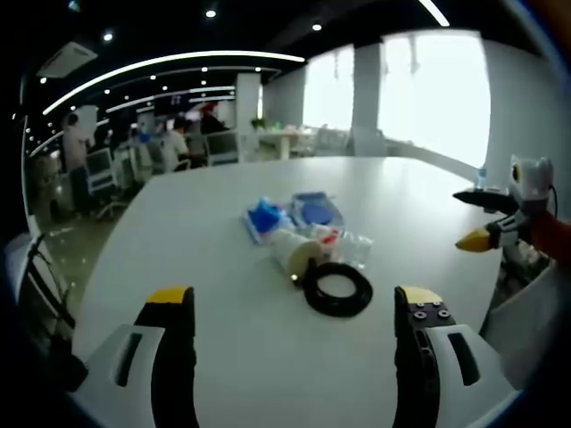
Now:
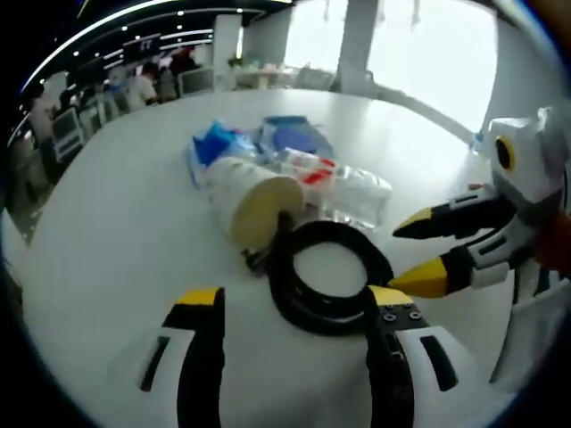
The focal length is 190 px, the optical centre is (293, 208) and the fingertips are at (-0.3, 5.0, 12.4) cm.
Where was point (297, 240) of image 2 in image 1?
[319, 271]
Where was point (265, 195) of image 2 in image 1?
[303, 250]
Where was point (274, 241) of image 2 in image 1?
[306, 272]
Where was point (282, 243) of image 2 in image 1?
[310, 273]
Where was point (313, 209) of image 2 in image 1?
[327, 256]
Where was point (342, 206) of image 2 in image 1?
[343, 254]
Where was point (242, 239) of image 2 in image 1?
[292, 271]
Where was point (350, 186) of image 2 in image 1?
[346, 243]
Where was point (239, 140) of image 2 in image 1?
[282, 215]
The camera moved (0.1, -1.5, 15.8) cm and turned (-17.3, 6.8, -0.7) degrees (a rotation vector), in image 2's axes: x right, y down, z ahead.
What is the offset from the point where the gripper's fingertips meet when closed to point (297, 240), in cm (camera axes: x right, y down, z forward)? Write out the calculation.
Same point in image 1: (319, 271)
Lens distortion: too large to triangulate
Estimated depth ≈ 16.6 cm
Right of the camera = (x - centre x) × depth / focal length = (297 - 293) × 16.6 / 190 = 0.3 cm
Down from the camera = (y - centre y) × depth / focal length = (240 - 208) × 16.6 / 190 = 2.8 cm
From the fingertips = (right, down, depth) - fingertips = (0.3, 2.8, 16.6) - (-0.3, 5.0, 12.4) = (0.6, -2.2, 4.2) cm
If I closed now, would that point be between the fingertips? no
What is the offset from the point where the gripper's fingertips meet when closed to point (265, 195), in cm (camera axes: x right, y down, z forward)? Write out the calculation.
Same point in image 1: (303, 250)
Lens distortion: too large to triangulate
Estimated depth ≈ 13.0 cm
Right of the camera = (x - centre x) × depth / focal length = (265 - 293) × 13.0 / 190 = -1.9 cm
Down from the camera = (y - centre y) × depth / focal length = (195 - 208) × 13.0 / 190 = -0.9 cm
From the fingertips = (right, down, depth) - fingertips = (-1.9, -0.9, 13.0) - (-0.3, 5.0, 12.4) = (-1.6, -5.9, 0.6) cm
If I closed now, would that point be between the fingertips? no
